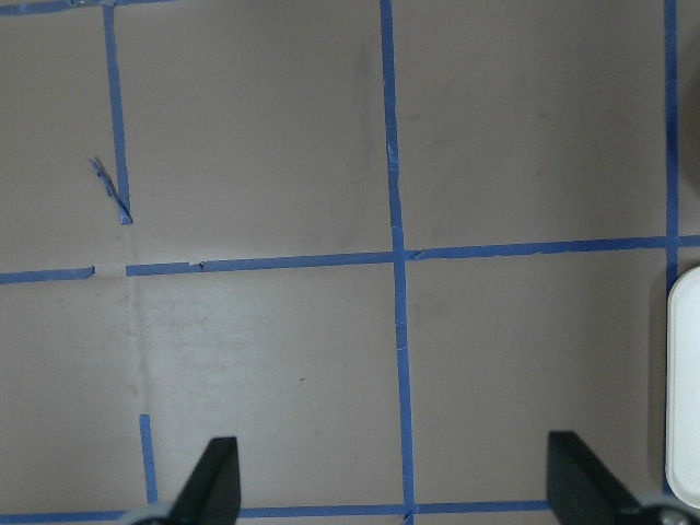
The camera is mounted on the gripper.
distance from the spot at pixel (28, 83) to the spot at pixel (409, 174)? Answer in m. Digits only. 0.352
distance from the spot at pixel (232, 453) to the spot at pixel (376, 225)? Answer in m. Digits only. 0.330
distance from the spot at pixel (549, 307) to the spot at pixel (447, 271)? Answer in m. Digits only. 0.096
